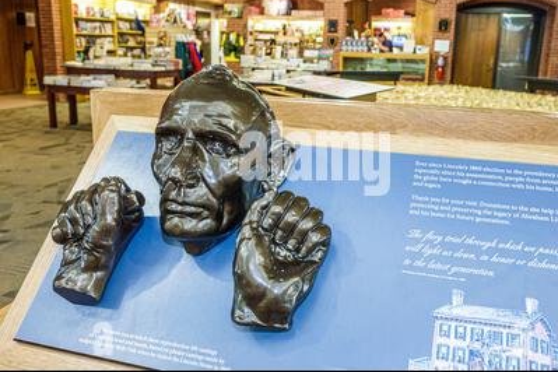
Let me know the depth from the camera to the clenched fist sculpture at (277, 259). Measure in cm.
81.8 centimetres, roughly.
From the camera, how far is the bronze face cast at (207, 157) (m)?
0.850 metres, roughly.
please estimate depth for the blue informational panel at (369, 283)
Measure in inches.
It's roughly 33.3 inches from the lens.
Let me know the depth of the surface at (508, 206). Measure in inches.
It's about 34.5 inches away.
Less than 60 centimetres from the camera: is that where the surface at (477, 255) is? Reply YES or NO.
NO
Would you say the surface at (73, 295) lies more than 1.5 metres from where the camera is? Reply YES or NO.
NO
